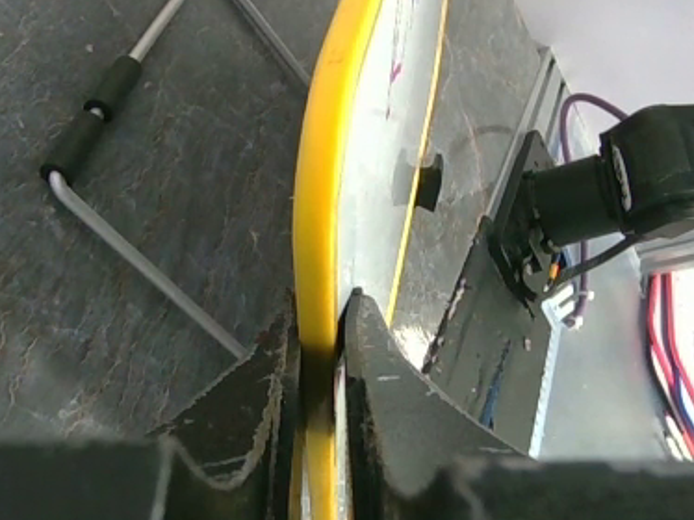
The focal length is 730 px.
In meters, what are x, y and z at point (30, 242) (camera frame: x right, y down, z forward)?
(-0.093, -0.005, 0.211)

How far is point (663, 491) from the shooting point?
0.032 meters

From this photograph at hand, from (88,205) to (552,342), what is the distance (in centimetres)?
41.8

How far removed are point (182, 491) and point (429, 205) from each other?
0.363m

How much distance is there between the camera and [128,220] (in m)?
0.244

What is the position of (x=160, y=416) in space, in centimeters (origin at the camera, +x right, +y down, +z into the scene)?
(-6.0, 5.0, 23.6)

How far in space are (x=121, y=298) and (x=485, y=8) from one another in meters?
0.525

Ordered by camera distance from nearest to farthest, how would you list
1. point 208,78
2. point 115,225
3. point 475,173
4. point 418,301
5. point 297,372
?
1. point 297,372
2. point 115,225
3. point 208,78
4. point 418,301
5. point 475,173

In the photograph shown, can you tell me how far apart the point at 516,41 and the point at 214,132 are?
50.6cm

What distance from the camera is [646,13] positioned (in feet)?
2.468

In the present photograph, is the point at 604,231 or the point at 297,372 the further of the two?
the point at 604,231

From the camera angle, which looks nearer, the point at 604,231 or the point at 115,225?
the point at 115,225

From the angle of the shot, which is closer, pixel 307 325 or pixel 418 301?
pixel 307 325

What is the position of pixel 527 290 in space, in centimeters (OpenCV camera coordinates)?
(12.8, 2.1, 52.2)

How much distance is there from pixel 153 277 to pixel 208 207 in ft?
0.149

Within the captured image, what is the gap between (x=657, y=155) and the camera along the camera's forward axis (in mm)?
492

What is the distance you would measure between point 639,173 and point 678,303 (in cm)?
51.1

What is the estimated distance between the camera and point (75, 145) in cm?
22.4

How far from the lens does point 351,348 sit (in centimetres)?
11.1

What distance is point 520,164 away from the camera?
1.965ft

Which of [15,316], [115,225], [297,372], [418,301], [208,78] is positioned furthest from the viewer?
[418,301]

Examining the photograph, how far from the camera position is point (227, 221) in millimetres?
285

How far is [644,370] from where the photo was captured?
0.798 metres
